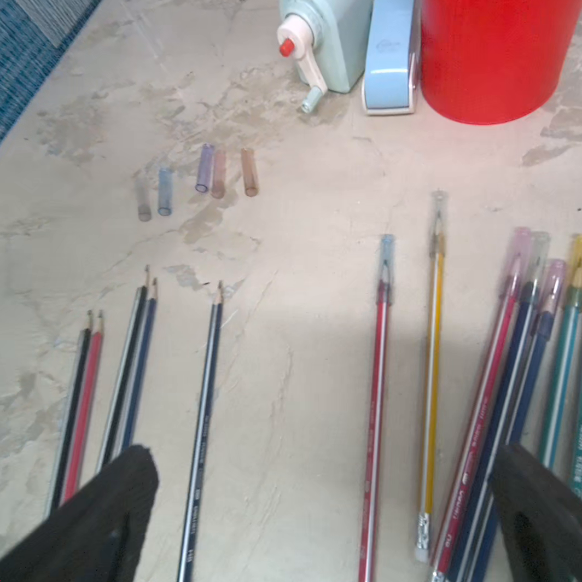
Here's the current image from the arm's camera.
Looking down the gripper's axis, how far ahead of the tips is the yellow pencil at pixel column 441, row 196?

19.6 cm from the fingertips.

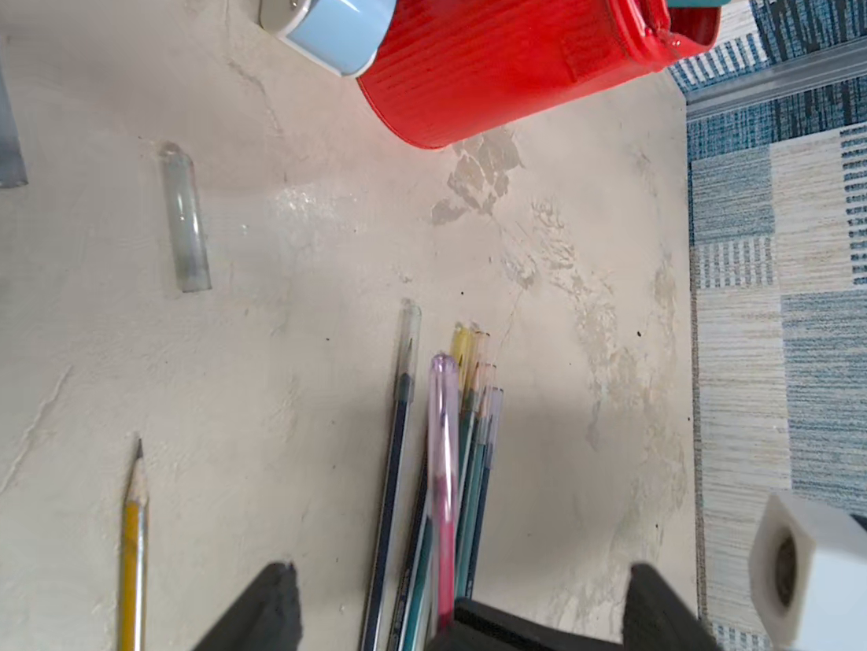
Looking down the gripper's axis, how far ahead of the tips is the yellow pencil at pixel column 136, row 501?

6.2 cm from the fingertips.

